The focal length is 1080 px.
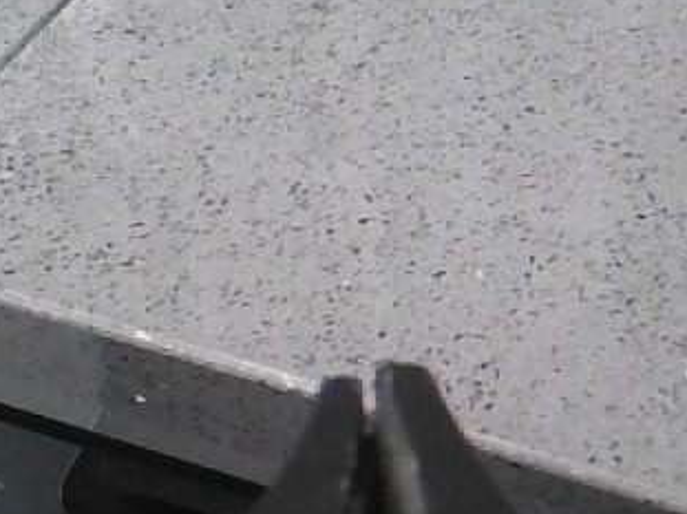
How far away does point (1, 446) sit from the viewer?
0.391m

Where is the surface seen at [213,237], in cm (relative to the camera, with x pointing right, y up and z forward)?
(-3.5, 0.5, 29.5)

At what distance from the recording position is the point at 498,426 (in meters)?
0.251

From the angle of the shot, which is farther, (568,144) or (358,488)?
(568,144)

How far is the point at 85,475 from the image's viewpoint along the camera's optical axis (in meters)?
0.384

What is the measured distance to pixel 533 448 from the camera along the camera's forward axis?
246 mm

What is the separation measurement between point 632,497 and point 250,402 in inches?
3.64

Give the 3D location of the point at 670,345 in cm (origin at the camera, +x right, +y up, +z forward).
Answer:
(7.8, -2.1, 26.2)

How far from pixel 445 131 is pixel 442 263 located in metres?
0.052

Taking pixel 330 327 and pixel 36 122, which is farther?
pixel 36 122

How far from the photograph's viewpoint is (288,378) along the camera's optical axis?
0.264 m

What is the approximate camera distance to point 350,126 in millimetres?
322

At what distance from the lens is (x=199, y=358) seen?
0.269 meters

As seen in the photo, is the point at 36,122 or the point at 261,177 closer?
the point at 261,177

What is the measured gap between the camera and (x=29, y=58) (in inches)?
13.87

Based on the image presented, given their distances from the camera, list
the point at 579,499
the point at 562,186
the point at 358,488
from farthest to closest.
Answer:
the point at 562,186, the point at 579,499, the point at 358,488

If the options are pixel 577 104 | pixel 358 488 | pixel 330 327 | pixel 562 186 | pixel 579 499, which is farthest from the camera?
pixel 577 104

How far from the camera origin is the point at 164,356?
0.273 m

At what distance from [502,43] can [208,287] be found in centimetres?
13.0

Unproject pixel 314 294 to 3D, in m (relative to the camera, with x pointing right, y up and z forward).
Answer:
(-0.007, -0.009, 0.279)

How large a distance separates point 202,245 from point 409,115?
3.00 inches

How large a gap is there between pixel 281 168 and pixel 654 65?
0.121m

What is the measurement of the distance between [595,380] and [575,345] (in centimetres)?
1.1
